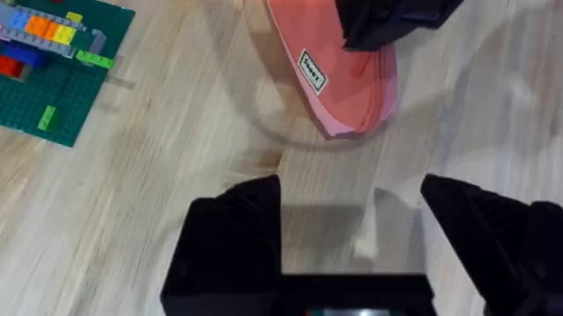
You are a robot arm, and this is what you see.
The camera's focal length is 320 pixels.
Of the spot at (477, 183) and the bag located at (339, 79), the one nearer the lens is the bag located at (339, 79).
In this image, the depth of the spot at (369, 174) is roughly 12 in.
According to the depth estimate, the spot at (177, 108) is 13 in from the camera.
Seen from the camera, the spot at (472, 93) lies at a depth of 13 in.
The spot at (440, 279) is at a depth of 11 in.
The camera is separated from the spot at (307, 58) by 11 in.
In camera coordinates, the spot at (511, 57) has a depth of 13 in.
